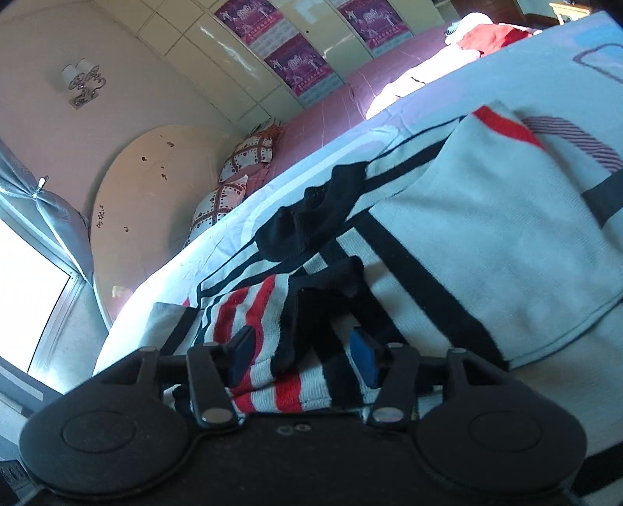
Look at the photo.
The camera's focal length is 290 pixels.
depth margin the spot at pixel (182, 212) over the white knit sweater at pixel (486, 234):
1.31 metres.
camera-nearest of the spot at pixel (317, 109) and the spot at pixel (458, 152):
The spot at pixel (458, 152).
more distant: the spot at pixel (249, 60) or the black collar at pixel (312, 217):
The spot at pixel (249, 60).
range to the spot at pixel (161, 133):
1.53 metres.
